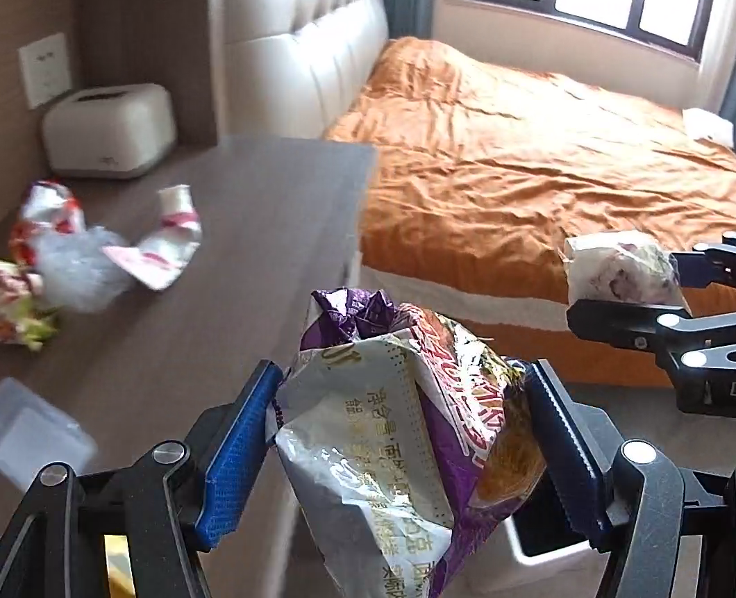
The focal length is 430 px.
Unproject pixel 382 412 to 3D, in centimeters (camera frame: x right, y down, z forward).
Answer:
(0.3, 2.7, 10.0)

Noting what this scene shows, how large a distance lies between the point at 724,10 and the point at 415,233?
2697 millimetres

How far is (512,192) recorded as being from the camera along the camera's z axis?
38.58 inches

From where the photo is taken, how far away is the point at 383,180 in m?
0.964

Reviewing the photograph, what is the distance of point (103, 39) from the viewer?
1.344 feet

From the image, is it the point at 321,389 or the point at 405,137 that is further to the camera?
the point at 405,137

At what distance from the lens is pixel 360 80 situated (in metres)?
1.343

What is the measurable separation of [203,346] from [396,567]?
0.237 meters

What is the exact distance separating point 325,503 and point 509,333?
35.80 inches

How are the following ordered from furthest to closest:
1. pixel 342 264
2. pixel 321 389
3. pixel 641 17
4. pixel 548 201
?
pixel 641 17, pixel 548 201, pixel 342 264, pixel 321 389

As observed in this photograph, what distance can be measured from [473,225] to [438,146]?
37.3cm

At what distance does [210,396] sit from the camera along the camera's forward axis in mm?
253

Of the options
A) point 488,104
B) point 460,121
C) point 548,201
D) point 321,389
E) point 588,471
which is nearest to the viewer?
point 588,471

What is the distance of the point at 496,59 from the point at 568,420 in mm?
2597

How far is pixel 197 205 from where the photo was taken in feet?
1.328

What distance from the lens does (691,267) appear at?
0.167m

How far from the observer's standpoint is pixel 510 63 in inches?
84.38

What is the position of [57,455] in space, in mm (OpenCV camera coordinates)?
(-197, 103, 204)

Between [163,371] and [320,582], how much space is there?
31.21 inches

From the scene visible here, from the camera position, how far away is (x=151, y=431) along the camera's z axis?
0.753ft

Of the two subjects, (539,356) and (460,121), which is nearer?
(539,356)

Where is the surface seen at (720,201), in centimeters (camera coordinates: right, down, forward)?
(120.6, -31.2, 107.0)

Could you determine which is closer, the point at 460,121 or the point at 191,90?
the point at 191,90
